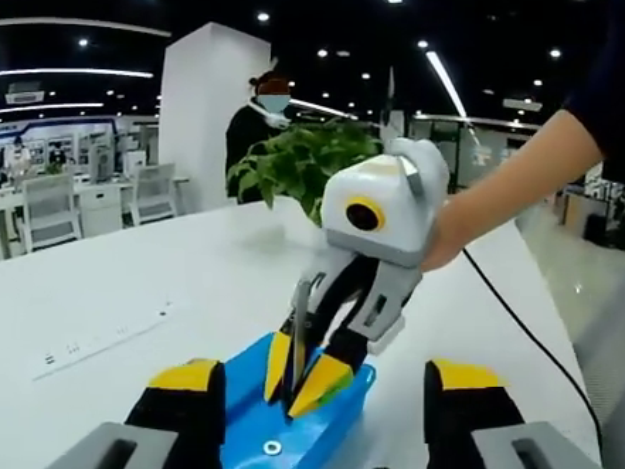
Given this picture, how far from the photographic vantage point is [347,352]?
0.173 m

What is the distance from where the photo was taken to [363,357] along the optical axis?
17.3 centimetres

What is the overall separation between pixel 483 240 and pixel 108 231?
261.9 centimetres

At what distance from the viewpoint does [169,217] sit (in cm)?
262.5

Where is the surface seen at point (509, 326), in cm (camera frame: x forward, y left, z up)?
(38.0, -30.7, -14.7)

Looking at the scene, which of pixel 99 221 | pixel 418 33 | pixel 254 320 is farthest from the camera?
pixel 418 33

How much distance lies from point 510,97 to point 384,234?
19.634ft

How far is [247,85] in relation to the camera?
10.282 feet

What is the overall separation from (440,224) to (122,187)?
9.242 feet

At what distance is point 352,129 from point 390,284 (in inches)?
23.90

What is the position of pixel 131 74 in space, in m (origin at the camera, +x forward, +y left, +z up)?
(3.824, 3.081, 2.662)

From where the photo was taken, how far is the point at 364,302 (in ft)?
0.634

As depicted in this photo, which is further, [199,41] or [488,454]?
[199,41]

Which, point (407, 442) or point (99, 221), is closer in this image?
point (407, 442)

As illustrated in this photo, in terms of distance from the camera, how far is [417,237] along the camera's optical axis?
0.598 feet

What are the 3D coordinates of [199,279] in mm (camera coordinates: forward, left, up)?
(546, 219, -88)

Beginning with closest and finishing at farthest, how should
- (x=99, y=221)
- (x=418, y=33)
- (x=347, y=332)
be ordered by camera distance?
(x=347, y=332)
(x=99, y=221)
(x=418, y=33)

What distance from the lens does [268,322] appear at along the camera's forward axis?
41.8 centimetres

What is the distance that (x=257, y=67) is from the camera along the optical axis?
3.200 m

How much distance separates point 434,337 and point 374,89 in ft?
17.394

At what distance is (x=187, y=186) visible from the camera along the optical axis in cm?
292.5

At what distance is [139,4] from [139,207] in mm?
2358

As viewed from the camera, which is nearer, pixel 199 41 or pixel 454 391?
pixel 454 391
